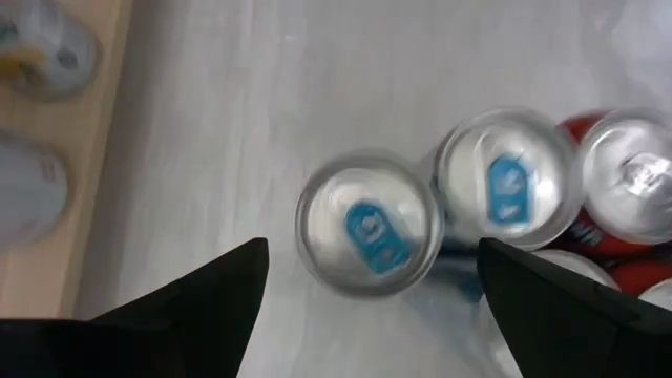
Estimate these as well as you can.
Please state the horizontal and vertical adjustment that aligns the gripper's axis with the plain silver can at [34, 183]. A rough figure will do. Say it as you would aloud.
Seventeen centimetres to the left; zero centimetres up.
What's the fingertip-to-target distance if the target is the red-sided can at [622, 225]? A rough figure will do. Say it as you would aloud.
Eleven centimetres.
remaining gripper advance to the plain silver can at [34, 183]? A rough figure will do. Say it as you would aloud.
Seven centimetres.
